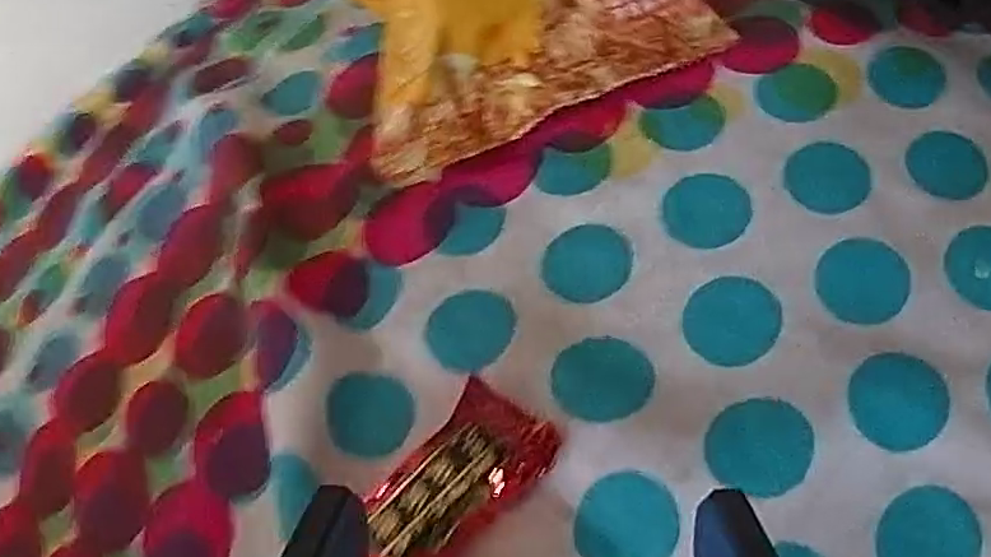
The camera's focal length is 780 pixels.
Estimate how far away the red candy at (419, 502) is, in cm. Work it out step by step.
Real span ~ 2.2 cm
Edges: (390, 474), (465, 545)
Span in the image = sqrt((465 - 390)**2 + (545 - 474)**2) = 103 px
Distance = focal length * real span / span in the image = 780 * 2.2 / 103 = 16.7 cm
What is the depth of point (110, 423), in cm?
21.8
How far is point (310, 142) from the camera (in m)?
0.257
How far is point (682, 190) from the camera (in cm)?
20.8
